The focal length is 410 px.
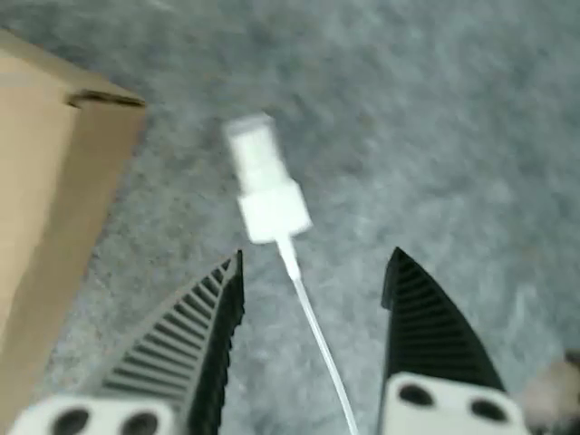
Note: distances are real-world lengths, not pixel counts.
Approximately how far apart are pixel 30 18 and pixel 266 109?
0.10m

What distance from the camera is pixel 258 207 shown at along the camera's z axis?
147 millimetres

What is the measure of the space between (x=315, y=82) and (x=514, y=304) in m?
0.12

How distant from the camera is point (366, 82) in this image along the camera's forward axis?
6.16 inches

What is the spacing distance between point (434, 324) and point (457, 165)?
85 mm

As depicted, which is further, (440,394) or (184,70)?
(184,70)

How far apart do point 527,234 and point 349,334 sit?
0.08 m

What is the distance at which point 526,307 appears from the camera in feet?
0.57

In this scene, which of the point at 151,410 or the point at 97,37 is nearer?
the point at 151,410

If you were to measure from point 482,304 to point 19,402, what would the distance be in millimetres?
199

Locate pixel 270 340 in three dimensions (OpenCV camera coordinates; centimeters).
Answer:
(-0.8, 5.0, 17.3)

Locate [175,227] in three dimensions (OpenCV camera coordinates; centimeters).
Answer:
(-4.7, 0.3, 16.9)

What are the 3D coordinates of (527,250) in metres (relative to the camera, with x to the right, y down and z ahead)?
(0.098, 0.012, 0.169)

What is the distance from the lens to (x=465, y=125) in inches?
6.23

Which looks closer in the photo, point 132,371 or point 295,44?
point 132,371

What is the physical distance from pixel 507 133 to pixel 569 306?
0.08 meters

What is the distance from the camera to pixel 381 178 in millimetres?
163

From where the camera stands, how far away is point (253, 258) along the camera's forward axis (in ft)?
0.56

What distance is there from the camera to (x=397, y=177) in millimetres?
163

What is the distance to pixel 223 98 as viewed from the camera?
159 mm

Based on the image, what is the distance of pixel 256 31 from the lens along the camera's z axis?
0.15 m
